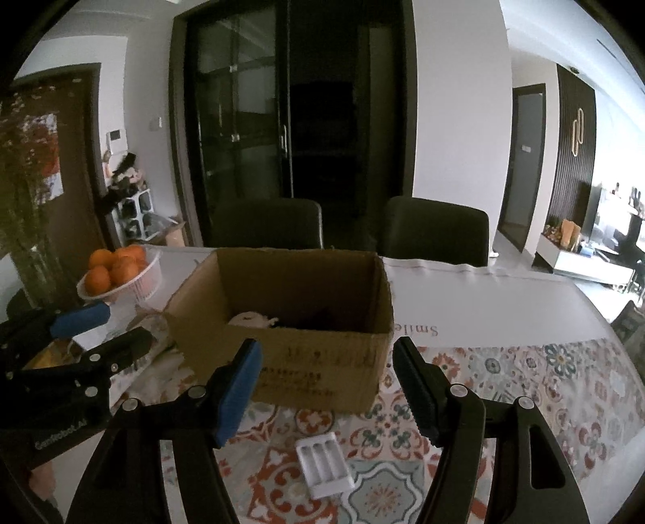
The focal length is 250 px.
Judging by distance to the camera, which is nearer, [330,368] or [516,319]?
[330,368]

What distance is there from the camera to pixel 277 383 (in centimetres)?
25.0

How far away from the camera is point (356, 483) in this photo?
19.8 cm

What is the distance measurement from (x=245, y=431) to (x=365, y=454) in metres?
0.145

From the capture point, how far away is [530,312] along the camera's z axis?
41.1cm

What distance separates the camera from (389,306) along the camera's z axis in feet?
0.734

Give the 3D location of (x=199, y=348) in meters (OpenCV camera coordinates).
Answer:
(-0.137, 0.077, 0.237)

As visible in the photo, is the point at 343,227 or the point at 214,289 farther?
the point at 343,227

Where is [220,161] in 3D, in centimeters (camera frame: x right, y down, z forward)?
(-71.5, -79.1, 144.8)

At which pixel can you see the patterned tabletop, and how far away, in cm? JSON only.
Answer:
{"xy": [524, 386], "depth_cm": 27.0}

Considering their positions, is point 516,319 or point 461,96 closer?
point 516,319

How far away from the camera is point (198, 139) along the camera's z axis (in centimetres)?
136.0

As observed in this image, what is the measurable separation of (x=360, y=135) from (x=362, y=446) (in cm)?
154.3

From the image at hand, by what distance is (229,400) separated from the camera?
74mm

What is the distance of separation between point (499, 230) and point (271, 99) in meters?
3.250

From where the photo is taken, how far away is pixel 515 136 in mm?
2275

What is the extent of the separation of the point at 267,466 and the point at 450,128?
149.7 cm

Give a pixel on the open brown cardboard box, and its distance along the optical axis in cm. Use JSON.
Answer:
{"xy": [305, 323], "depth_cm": 38.8}

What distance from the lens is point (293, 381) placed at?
24.4 cm
